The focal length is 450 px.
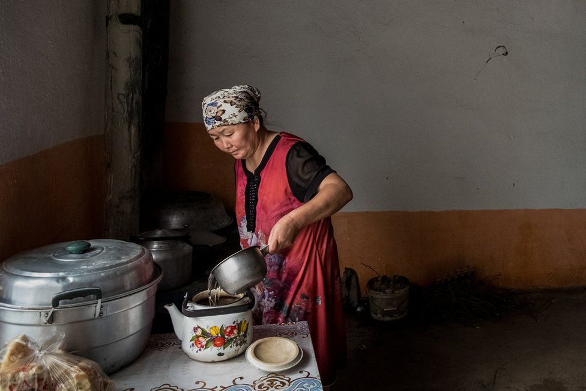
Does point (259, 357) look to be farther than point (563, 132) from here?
No

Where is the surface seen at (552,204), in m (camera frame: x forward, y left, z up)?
(4.09, -2.36, -0.08)

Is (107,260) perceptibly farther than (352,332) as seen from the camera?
No

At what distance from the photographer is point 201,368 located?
118 centimetres

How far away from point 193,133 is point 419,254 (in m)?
2.22

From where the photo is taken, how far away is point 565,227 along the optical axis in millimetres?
4121

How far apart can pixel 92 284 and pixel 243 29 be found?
293 centimetres

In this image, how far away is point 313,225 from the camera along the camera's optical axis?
70.4 inches

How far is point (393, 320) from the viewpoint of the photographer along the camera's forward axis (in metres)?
3.57

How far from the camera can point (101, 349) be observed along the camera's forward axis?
1066mm

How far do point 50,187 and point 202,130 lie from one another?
2016 millimetres

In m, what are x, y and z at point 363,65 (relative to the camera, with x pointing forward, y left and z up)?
(3.70, -0.58, 1.07)

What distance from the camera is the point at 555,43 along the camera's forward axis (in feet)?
12.7

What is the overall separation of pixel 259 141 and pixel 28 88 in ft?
2.68

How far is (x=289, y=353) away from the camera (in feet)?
3.88

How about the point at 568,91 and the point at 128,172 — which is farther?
the point at 568,91

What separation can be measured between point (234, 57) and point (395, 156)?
1.58 meters

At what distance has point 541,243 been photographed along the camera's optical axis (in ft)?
13.5

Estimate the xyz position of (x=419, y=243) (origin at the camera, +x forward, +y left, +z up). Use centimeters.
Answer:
(400, -113, -42)

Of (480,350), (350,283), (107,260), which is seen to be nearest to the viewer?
(107,260)

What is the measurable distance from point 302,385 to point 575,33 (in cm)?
412

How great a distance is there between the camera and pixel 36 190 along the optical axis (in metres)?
1.53

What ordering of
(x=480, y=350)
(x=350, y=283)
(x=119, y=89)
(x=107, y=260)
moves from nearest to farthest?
(x=107, y=260) < (x=119, y=89) < (x=480, y=350) < (x=350, y=283)
